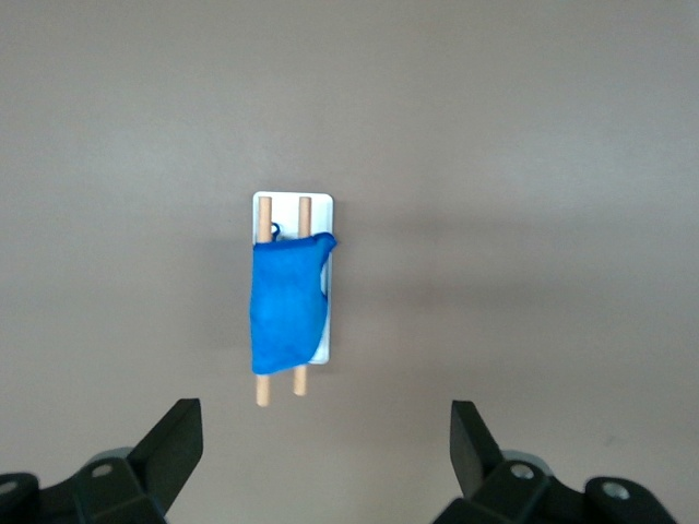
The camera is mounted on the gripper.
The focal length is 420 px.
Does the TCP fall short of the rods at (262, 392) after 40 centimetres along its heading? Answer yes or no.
No.

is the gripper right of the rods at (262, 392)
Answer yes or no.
Yes.

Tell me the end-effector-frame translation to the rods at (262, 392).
Left: 9.6 centimetres / down: 11.5 centimetres / forward: 32.4 centimetres.

